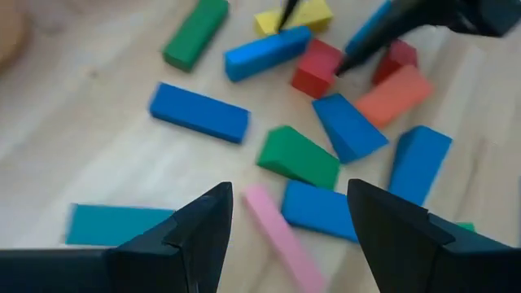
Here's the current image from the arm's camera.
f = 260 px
I'm curious how long the blue bar block at [181, 107] is. Answer: 71 millimeters.
From the green block at [291, 157], how far is the blue bar block at [181, 107]? Answer: 88 millimeters.
How wide does the blue bar block at [181, 107] measure? Answer: 27 millimeters.
Tell me how wide the green block at [291, 157] is. Answer: 32 millimeters.
